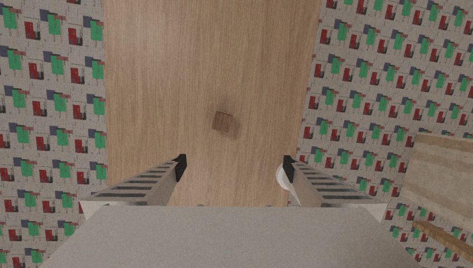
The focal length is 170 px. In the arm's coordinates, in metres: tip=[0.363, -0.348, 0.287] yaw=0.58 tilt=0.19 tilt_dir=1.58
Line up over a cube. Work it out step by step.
Cube: at (222, 121)
Where the gripper would land: (223, 124)
Gap right in the picture ≈ -0.005 m
Gap up in the picture ≈ 0.006 m
Picture right, in the arm's axes = (cos(yaw), sin(yaw)) = (cos(0.58), sin(0.58)) = (0.836, 0.548)
Picture up, in the arm's axes = (-sin(yaw), cos(yaw)) = (-0.548, 0.836)
Move = gap right · picture right + gap up · picture up = -0.005 · (0.836, 0.548) + 0.006 · (-0.548, 0.836) = (-0.007, 0.002) m
Target = tip + move = (0.363, -0.348) + (-0.007, 0.002) = (0.356, -0.346) m
Length of the move = √((-0.007)² + 0.002²) = 0.007 m
Lined up before moving (within 0.02 m)? 0.007 < 0.02, so yes
